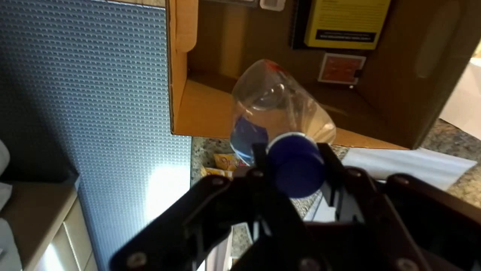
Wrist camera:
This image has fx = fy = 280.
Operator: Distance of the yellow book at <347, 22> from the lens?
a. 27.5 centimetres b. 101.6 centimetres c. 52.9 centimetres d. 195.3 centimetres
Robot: c. 52.9 centimetres
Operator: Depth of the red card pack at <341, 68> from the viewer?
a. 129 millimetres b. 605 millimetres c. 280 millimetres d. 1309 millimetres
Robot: b. 605 millimetres
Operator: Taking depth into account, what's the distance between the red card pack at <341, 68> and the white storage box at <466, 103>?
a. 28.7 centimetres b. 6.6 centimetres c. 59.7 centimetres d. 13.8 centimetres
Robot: a. 28.7 centimetres
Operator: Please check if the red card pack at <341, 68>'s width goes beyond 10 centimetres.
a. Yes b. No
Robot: b. No
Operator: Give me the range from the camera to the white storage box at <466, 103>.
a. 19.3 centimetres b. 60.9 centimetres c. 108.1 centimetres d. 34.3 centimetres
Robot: b. 60.9 centimetres
